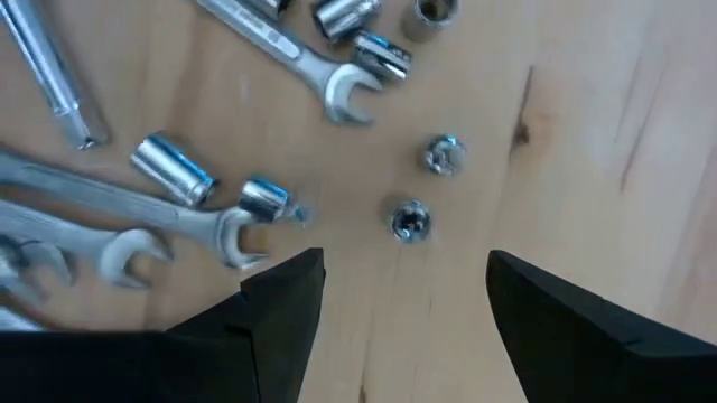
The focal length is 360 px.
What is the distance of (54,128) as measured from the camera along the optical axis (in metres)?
0.128

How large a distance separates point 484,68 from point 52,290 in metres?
0.186

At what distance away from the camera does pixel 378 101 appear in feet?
0.453

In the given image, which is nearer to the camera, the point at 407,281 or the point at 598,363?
the point at 598,363

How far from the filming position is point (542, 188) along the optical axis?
0.493ft

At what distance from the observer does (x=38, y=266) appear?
133 mm

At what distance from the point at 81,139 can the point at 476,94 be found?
145mm

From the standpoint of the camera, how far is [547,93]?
14.4cm

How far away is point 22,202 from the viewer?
13.0 centimetres

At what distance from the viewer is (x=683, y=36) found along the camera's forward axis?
0.146m

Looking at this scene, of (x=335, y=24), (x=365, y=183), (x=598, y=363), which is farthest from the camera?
(x=365, y=183)

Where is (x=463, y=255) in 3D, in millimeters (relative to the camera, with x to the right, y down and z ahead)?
(42, 21, 151)

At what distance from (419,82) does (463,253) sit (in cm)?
7.1

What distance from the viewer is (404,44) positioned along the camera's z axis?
5.34 inches

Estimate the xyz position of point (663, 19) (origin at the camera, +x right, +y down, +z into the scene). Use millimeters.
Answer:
(121, -74, 144)

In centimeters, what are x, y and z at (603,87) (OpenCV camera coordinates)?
(9.8, -4.8, 14.6)

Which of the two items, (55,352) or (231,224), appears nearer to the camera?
(55,352)

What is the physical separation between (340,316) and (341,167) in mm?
62

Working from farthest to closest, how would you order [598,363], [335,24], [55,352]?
[335,24] > [598,363] > [55,352]

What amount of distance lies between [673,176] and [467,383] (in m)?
0.127

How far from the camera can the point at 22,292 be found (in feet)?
0.440

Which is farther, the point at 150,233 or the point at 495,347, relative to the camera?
the point at 495,347

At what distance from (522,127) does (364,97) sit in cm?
6.5
